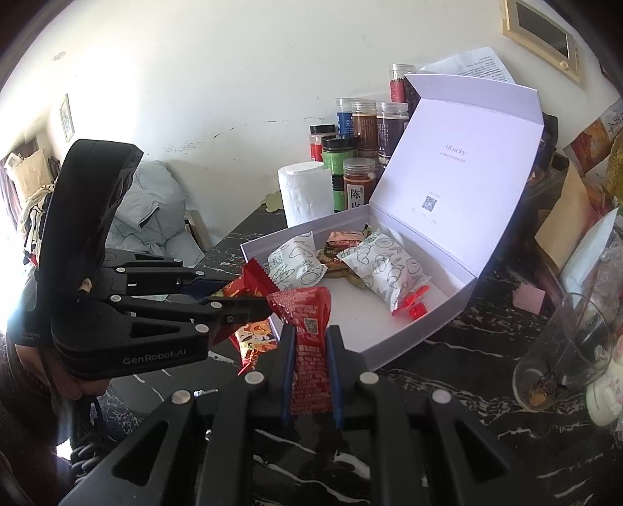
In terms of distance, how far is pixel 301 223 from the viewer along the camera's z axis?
0.39m

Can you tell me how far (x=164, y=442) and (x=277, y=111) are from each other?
66.8 centimetres

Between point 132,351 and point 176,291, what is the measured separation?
86mm

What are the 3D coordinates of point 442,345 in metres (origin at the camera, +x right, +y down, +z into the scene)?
(0.152, 0.087, 0.233)

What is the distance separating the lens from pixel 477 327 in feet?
0.79

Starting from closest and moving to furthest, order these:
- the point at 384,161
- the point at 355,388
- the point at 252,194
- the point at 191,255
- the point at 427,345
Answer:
the point at 355,388 < the point at 427,345 < the point at 384,161 < the point at 252,194 < the point at 191,255

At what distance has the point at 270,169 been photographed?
0.64m

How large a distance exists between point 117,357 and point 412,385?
0.24 m

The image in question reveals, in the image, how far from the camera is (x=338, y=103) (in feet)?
1.40

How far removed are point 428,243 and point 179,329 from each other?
0.30 m

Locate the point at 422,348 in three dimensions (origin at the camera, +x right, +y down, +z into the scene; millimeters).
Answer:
(126, 88, 236)

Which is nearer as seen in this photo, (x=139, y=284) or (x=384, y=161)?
(x=139, y=284)

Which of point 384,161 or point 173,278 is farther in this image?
point 384,161

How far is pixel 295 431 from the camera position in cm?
18.7

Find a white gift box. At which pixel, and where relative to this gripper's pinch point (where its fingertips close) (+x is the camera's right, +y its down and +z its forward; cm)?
(460, 300), offset (17.0, -0.2, 10.3)

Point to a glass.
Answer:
(561,358)

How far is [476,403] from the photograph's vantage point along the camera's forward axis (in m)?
0.17

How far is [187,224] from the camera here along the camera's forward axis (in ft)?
3.01

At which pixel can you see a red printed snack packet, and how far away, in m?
[310, 350], 0.112 m

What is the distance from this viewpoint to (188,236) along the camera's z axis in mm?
880
